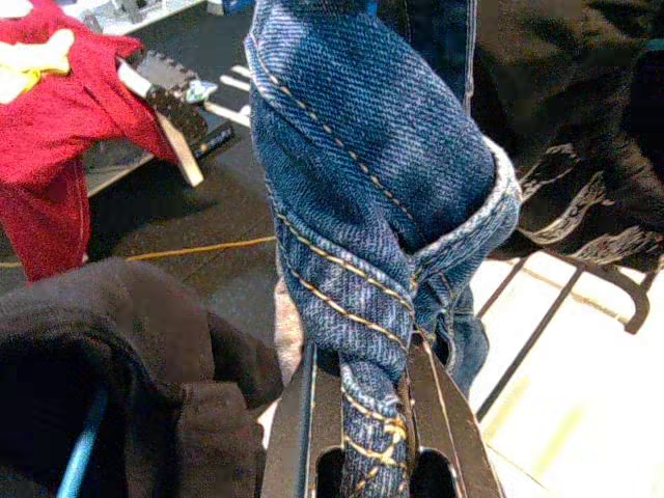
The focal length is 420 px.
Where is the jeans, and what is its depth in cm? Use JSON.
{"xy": [364, 260], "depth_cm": 7.7}
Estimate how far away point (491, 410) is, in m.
0.872
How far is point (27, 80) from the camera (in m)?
1.036
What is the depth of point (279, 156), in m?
0.084
